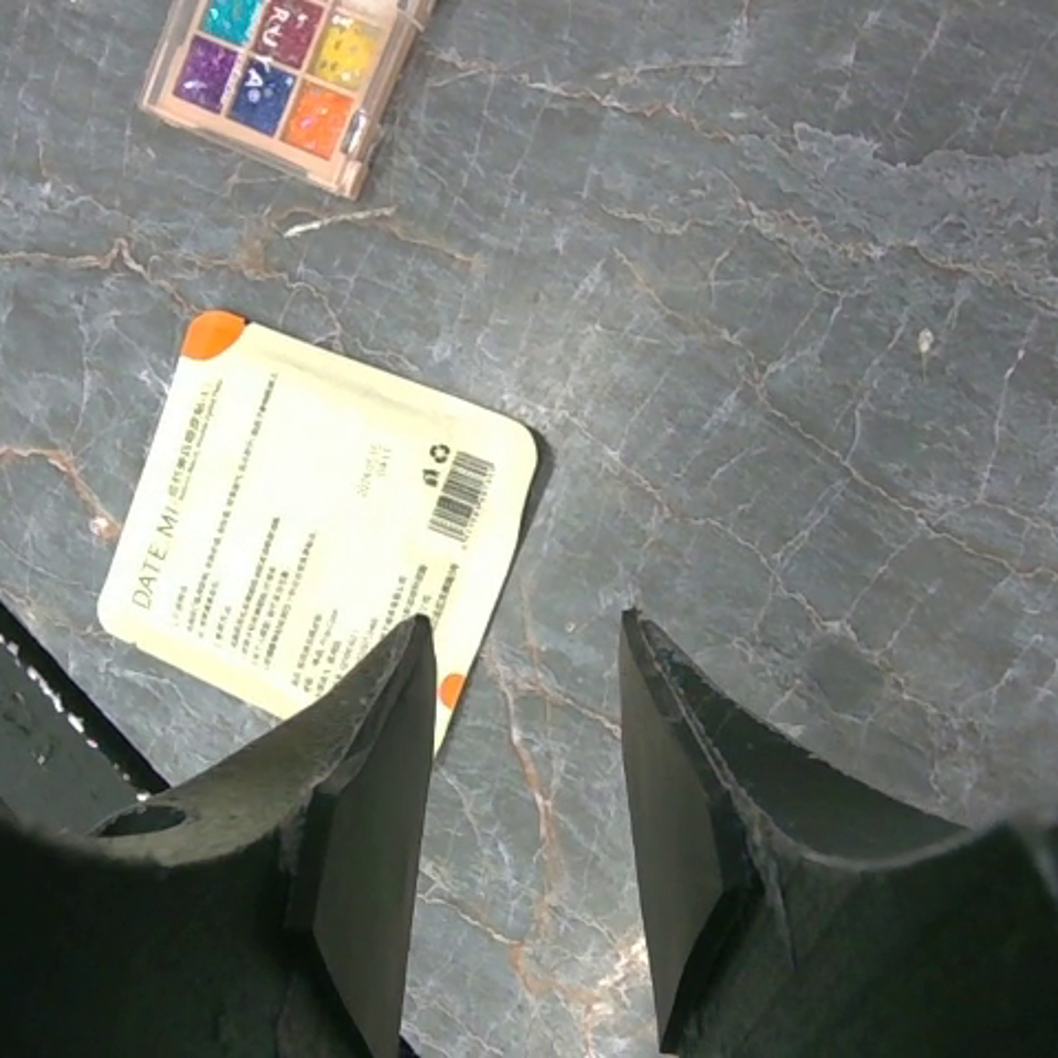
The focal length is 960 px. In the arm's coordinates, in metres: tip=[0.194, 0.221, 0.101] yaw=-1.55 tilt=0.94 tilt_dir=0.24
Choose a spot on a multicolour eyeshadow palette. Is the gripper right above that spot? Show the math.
Multicolour eyeshadow palette: pixel (270, 78)
Going straight down, the gripper lands at: (636, 607)
Offset right in the image ≈ -0.101 m
Offset up in the image ≈ 0.145 m
Image right, in the arm's axes = (cos(yaw), sin(yaw)) = (cos(-1.55), sin(-1.55)) = (0.021, -1.000)
Image up, in the arm's axes = (-sin(yaw), cos(yaw)) = (1.000, 0.021)
Move = offset right × image right + offset up × image up = -0.101 × (0.021, -1.000) + 0.145 × (1.000, 0.021) = (0.143, 0.104) m
Target = tip + move = (0.194, 0.221) + (0.143, 0.104) = (0.337, 0.325) m
Length of the move = √(0.143² + 0.104²) = 0.177 m
Lined up (within 0.02 m)? 0.177 ≥ 0.02, so no
